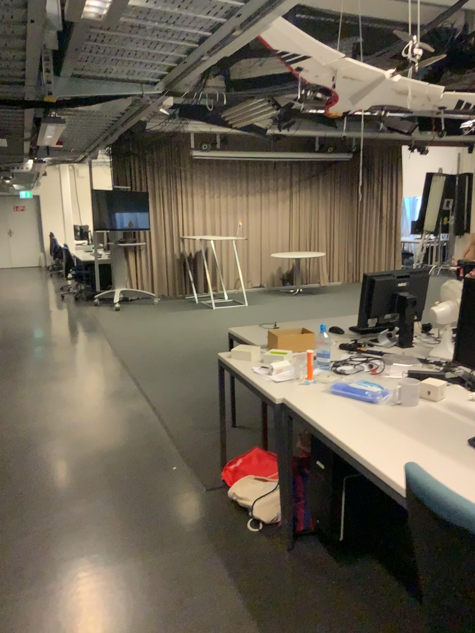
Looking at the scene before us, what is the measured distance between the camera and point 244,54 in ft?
7.25

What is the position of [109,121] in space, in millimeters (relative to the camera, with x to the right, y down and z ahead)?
(-901, -1330, 3727)

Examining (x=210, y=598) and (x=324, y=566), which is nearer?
(x=210, y=598)

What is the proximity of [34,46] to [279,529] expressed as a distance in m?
2.24

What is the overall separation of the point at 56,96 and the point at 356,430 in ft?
6.85

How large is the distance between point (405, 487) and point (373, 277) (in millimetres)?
2060

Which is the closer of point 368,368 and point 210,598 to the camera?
point 210,598

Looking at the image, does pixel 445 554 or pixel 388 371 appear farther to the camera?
pixel 388 371

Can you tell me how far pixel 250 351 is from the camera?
2977mm

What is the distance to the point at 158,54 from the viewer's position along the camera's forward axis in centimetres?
209

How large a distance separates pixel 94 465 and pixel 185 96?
2.21 metres

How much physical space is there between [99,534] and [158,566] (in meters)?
0.39

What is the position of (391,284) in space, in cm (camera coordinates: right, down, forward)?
(91, -15, 311)

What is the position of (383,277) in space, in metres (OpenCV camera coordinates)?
(0.87, -0.19, 3.12)

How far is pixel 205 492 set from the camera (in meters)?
2.92

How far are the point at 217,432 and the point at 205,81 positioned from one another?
2.12 metres

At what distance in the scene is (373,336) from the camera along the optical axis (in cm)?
311

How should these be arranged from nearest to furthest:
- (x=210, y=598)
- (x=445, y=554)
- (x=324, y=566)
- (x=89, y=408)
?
(x=445, y=554) < (x=210, y=598) < (x=324, y=566) < (x=89, y=408)

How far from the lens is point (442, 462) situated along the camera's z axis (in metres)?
1.74

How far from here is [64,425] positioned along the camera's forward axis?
384 centimetres

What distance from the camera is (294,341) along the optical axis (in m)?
3.12

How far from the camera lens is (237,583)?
222 centimetres

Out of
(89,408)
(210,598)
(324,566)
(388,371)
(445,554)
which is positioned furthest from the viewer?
(89,408)
